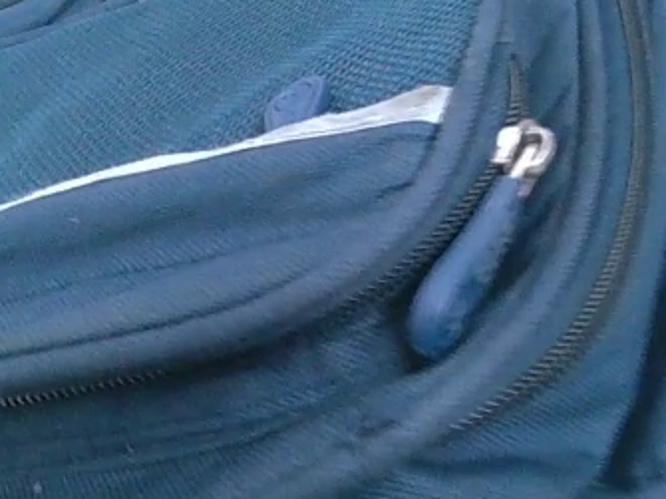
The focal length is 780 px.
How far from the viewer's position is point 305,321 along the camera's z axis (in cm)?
12.2

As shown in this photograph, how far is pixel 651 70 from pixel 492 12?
0.047 metres

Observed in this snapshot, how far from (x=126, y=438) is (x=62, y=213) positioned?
0.043 meters

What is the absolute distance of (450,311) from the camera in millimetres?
123

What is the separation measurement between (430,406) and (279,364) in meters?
0.025

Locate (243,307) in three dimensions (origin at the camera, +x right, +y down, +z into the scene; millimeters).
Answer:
(-14, 9, 122)

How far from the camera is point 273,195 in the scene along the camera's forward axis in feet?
0.432

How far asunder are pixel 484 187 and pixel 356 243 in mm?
22

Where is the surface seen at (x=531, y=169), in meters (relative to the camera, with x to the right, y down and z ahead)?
(0.033, -0.013, 0.131)

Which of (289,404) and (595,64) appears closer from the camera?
(289,404)

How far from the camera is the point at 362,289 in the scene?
0.122 m

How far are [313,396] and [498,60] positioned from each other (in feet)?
0.221

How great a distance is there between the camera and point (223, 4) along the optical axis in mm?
195

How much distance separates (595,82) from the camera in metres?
0.165

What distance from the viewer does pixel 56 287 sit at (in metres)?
0.141

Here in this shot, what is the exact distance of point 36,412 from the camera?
135 mm

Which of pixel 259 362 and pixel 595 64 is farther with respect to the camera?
pixel 595 64

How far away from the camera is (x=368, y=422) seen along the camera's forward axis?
0.124m

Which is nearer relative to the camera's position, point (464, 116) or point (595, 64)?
point (464, 116)

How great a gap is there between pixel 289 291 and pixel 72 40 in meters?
0.134

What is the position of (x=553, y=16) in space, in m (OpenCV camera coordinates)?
(0.052, -0.054, 0.184)
